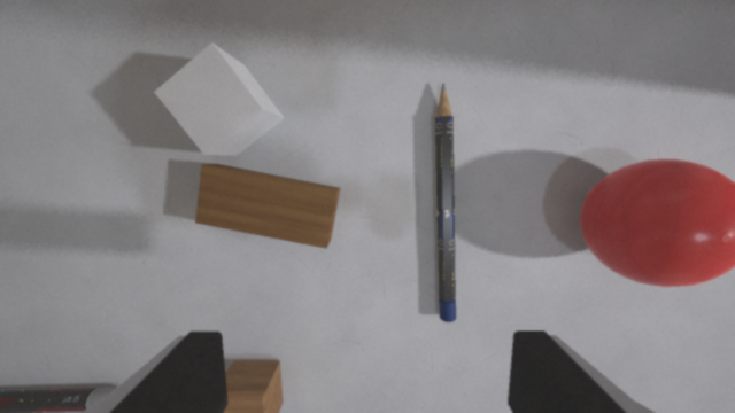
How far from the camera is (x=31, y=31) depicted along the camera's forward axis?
0.162 metres

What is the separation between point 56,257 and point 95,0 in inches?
5.59

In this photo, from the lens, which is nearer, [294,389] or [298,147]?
[298,147]

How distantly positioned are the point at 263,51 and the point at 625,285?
234 millimetres

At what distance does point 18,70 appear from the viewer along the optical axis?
0.165 meters

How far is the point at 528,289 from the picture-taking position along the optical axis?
6.97 inches

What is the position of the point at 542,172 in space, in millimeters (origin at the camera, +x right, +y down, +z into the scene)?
(93, -18, 167)

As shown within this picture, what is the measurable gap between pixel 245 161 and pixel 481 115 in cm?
12.8

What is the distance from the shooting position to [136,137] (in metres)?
0.169

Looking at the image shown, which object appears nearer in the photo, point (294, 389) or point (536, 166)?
point (536, 166)

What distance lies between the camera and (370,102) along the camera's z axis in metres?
0.163

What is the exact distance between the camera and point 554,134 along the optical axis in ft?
0.537

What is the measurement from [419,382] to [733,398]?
0.606 ft

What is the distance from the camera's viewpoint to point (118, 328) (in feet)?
0.613

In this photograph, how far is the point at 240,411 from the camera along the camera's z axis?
16.2cm

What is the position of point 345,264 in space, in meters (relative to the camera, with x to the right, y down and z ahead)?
(-0.013, 0.033, 0.177)

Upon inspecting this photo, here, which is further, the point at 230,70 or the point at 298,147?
the point at 298,147
